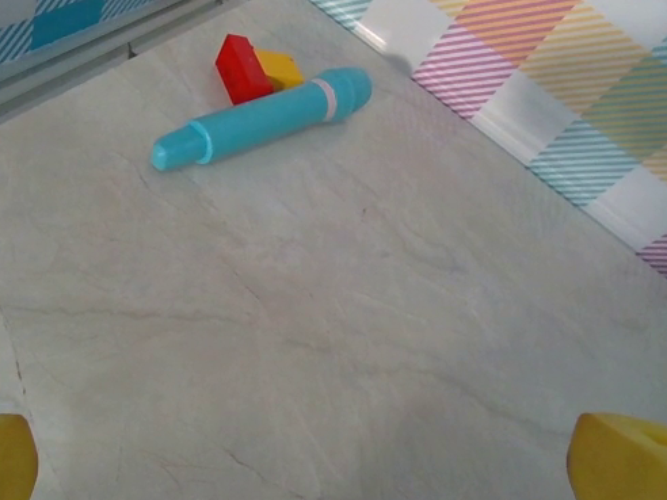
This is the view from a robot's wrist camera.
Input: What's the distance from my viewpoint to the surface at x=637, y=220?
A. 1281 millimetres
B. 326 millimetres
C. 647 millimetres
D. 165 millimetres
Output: C.
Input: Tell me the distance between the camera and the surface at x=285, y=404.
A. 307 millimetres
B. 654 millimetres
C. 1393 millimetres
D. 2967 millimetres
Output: A.
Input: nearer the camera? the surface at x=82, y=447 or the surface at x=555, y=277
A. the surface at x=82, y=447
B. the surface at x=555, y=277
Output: A.
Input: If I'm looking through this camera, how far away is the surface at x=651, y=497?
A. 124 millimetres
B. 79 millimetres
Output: B.
